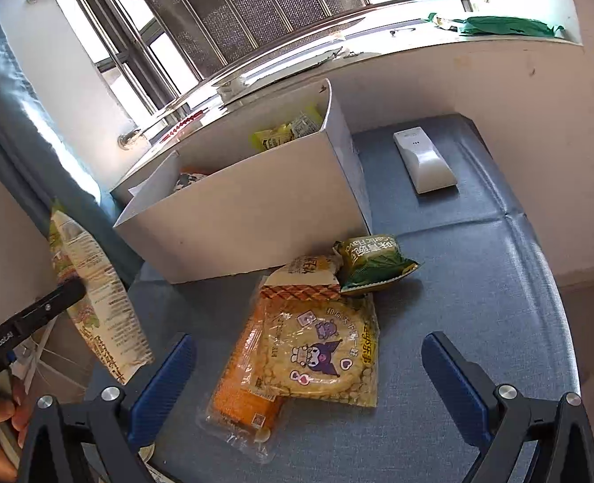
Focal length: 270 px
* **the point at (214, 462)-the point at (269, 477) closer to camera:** The point at (269, 477)
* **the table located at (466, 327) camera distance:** 15 centimeters
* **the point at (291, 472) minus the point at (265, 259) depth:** -14 centimeters
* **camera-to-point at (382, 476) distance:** 11 centimeters
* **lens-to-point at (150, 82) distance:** 91 centimeters
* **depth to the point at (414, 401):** 14 centimeters
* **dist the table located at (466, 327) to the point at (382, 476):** 11 centimeters
